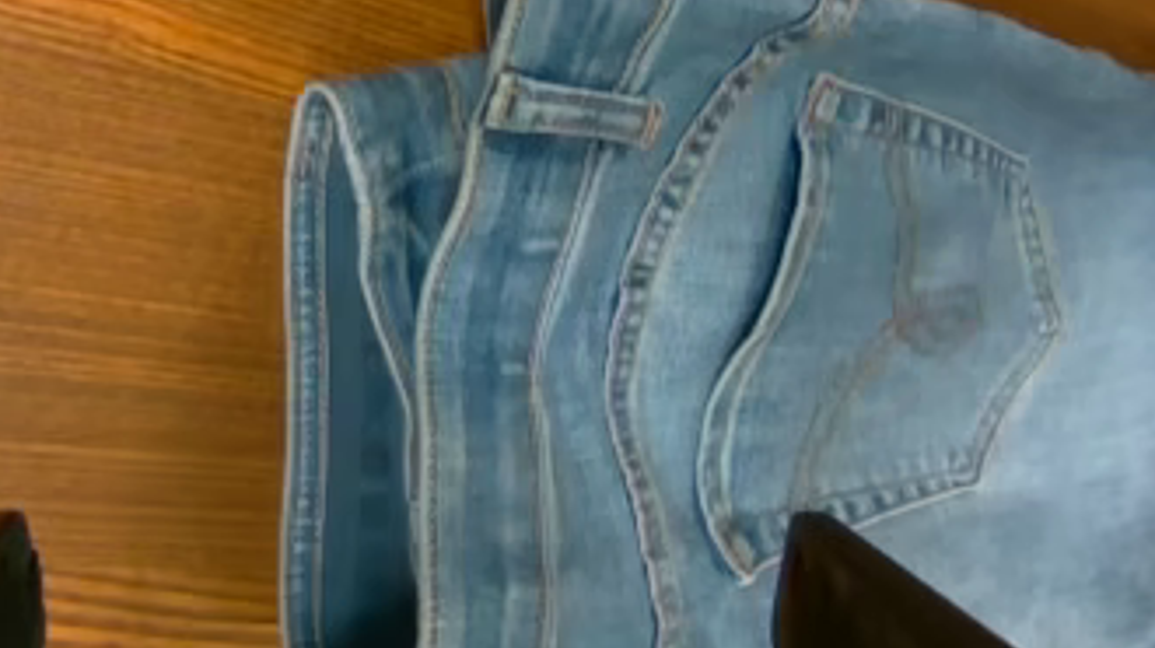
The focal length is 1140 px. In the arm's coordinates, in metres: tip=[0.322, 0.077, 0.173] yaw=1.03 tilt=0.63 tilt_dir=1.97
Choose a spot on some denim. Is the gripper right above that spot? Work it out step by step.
Denim: at (771, 250)
Where the gripper would land: (103, 335)
Offset right in the picture ≈ 0.182 m
Offset up in the picture ≈ 0.019 m
Picture right, in the arm's axes = (cos(yaw), sin(yaw)) = (cos(1.03), sin(1.03)) = (0.515, 0.857)
Picture up, in the arm's axes = (-sin(yaw), cos(yaw)) = (-0.857, 0.515)
Move = offset right × picture right + offset up × picture up = 0.182 × (0.515, 0.857) + 0.019 × (-0.857, 0.515) = (0.077, 0.166) m
Target = tip + move = (0.322, 0.077) + (0.077, 0.166) = (0.399, 0.243) m
Length of the move = √(0.077² + 0.166²) = 0.183 m
Lined up (within 0.02 m)? 0.183 ≥ 0.02, so no
